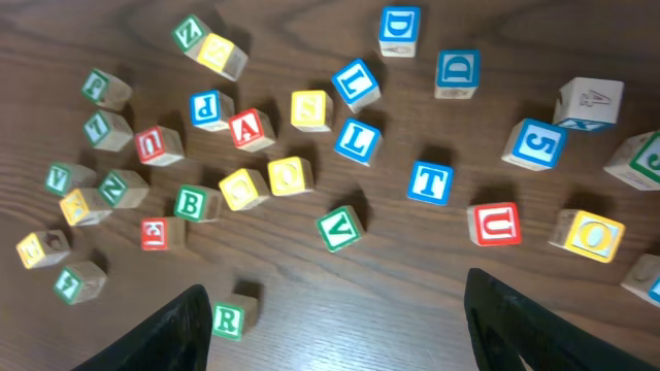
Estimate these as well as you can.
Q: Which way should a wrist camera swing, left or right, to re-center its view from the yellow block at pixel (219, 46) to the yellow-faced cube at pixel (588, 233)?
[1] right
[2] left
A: [1] right
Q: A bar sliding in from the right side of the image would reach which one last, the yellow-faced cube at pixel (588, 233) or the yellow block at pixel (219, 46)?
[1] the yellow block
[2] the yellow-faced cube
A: [1] the yellow block
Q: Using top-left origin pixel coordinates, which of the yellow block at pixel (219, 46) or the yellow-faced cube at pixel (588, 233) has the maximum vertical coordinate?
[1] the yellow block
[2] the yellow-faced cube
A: [2] the yellow-faced cube
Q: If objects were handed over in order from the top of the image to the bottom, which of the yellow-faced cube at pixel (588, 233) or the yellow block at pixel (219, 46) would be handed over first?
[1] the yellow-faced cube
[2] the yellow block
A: [2] the yellow block
